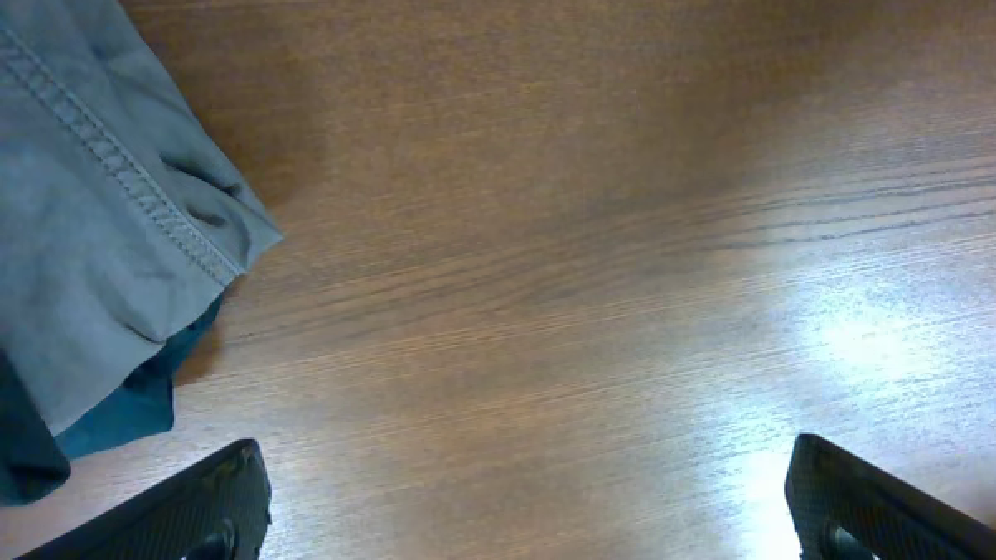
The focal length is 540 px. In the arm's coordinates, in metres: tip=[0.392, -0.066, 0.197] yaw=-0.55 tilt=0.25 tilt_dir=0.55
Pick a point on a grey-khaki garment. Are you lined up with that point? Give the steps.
Grey-khaki garment: pixel (138, 224)
Spot straight below the gripper: (486, 251)
Gap right in the picture ≈ -0.134 m
Gap up in the picture ≈ 0.026 m
Picture right, in the arm's axes = (cos(yaw), sin(yaw)) = (cos(-0.55), sin(-0.55)) = (0.853, -0.523)
Picture up, in the arm's axes = (-sin(yaw), cos(yaw)) = (0.523, 0.853)
Move = gap right · picture right + gap up · picture up = -0.134 · (0.853, -0.523) + 0.026 · (0.523, 0.853) = (-0.101, 0.092) m
Goal = tip + move = (0.392, -0.066) + (-0.101, 0.092) = (0.291, 0.026) m
Length of the move = √((-0.101)² + 0.092²) = 0.137 m
Lined up (within 0.02 m)? 0.137 ≥ 0.02, so no
